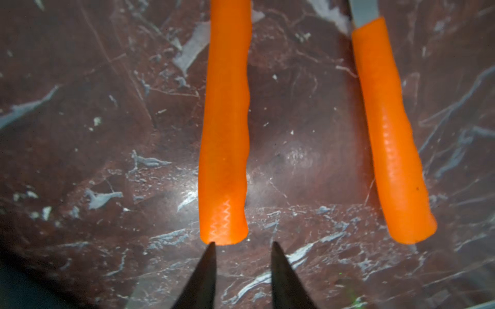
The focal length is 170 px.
The TCP must translate sideways to align with the orange-handled sickle at (x=403, y=192), by 0.10 metres to the right.
The distance from the camera to the orange-handled sickle at (x=403, y=192) is 0.11 metres.
